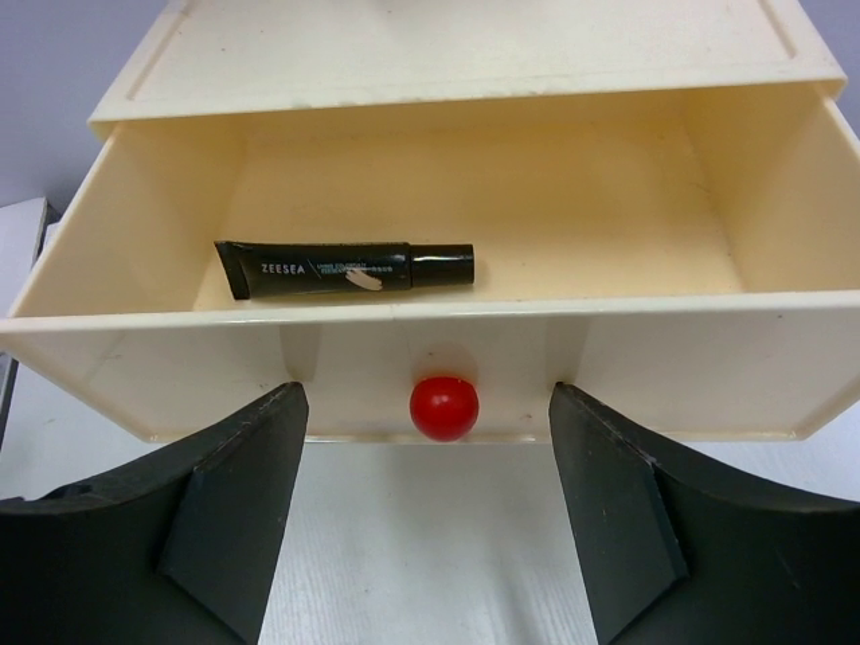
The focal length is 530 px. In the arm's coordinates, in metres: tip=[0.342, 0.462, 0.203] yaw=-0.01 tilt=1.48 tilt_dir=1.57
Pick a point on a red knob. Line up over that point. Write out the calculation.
Red knob: at (444, 407)
Where the gripper would land: (425, 394)
Offset right in the picture ≈ 0.006 m
Offset up in the picture ≈ -0.008 m
Picture right, in the arm's axes = (cos(yaw), sin(yaw)) = (cos(-0.01), sin(-0.01)) = (1.000, -0.010)
Picture up, in the arm's axes = (-sin(yaw), cos(yaw)) = (0.010, 1.000)
Move = offset right × picture right + offset up × picture up = 0.006 × (1.000, -0.010) + (-0.008) × (0.010, 1.000) = (0.006, -0.008) m
Goal = tip + move = (0.342, 0.462) + (0.006, -0.008) = (0.348, 0.454) m
Length of the move = √(0.006² + (-0.008)²) = 0.010 m
Lined up before the move (within 0.02 m)? 0.010 < 0.02, so yes
